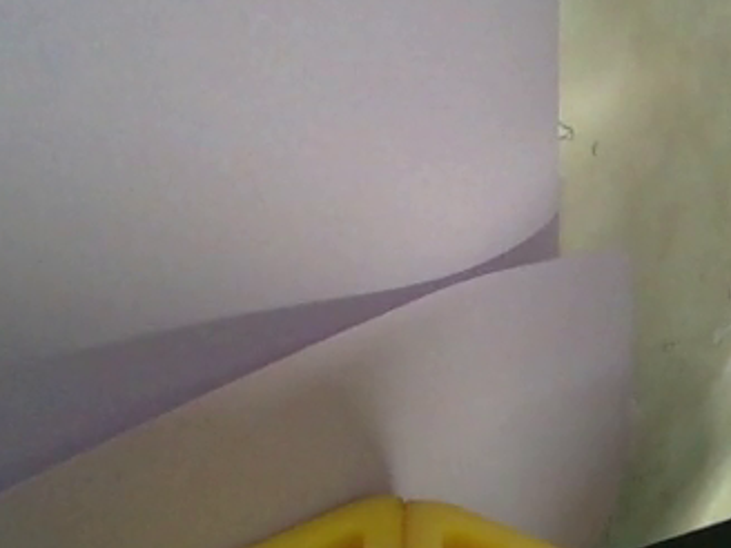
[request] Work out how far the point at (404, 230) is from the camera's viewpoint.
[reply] 0.093 meters
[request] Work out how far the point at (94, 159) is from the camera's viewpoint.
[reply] 0.067 meters
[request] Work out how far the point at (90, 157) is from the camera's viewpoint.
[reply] 0.066 meters
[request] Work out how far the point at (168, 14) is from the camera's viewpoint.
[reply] 0.069 meters
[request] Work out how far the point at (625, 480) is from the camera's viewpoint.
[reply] 0.147 meters
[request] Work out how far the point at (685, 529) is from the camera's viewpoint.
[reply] 0.171 meters
